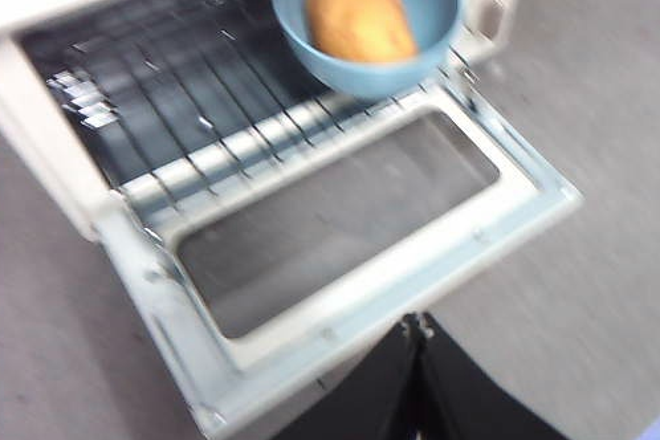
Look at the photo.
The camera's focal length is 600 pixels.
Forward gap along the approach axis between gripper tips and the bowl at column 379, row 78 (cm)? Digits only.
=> 28.4
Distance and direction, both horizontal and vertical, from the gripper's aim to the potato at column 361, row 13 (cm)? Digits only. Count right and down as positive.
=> (-3.7, -5.4)
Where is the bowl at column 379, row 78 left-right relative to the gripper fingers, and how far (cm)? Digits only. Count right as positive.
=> -2.5
